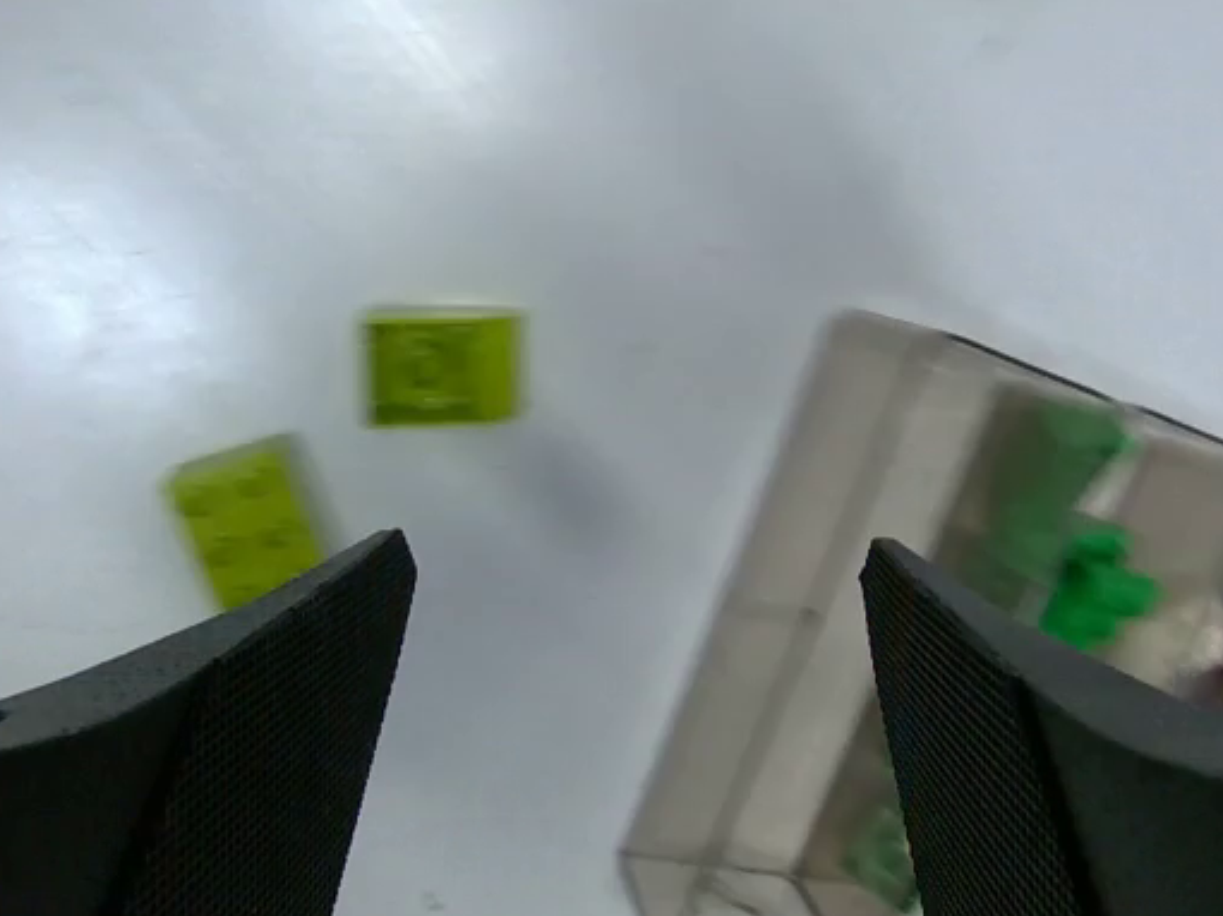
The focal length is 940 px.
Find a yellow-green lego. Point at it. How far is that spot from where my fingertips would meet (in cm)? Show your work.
Where the fingertips would meet: at (632, 551), depth ≈ 14.9 cm
Yellow-green lego: at (442, 368), depth ≈ 26.9 cm
Ahead = object depth - fingertip depth = 26.9 - 14.9 = 12.0 cm
Right of the fingertips ≈ -5.9 cm
Down from the fingertips ≈ -3.8 cm
Total distance = √(ahead² + right² + down²) = √(12.0² + (-5.9)² + (-3.8)²) = 13.9 cm
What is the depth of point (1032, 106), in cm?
31.9
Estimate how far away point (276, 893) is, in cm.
10.2
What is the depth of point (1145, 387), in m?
0.36
